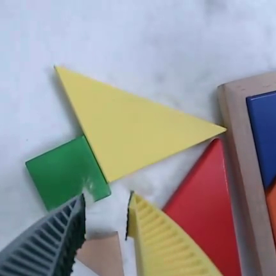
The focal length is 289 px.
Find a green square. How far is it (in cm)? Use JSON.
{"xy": [65, 172], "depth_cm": 15.8}
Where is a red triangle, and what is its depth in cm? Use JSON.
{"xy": [208, 205], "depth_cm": 15.5}
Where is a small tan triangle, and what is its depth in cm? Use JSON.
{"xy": [105, 257], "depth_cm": 16.5}
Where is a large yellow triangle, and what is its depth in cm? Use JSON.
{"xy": [121, 128], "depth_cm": 15.6}
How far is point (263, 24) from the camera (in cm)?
15.8
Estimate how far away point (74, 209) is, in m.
0.117
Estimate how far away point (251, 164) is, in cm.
15.7
